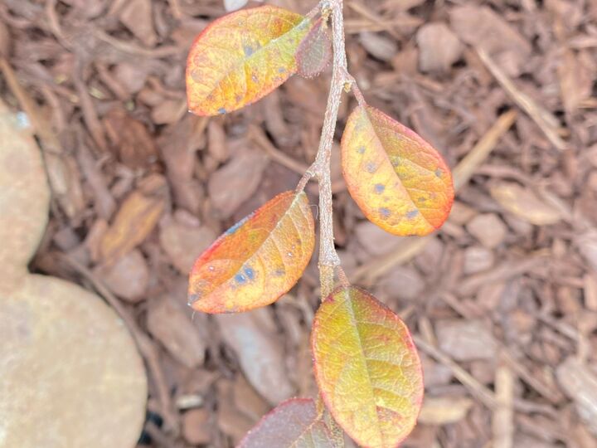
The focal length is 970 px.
The physical width of the drooping leaf near (x=395, y=173) comes out to 1.9cm.
The photo places the drooping leaf near (x=395, y=173) at a depth of 19.7cm.
The span of the leaf midrib near (x=364, y=362) along its longest direction is 3.1cm.
Measured end to end, the drooping leaf near (x=395, y=173) is approximately 2.9cm.
The Euclidean distance from the drooping leaf near (x=395, y=173) to the leaf midrib near (x=364, y=362) measures 3.9cm.
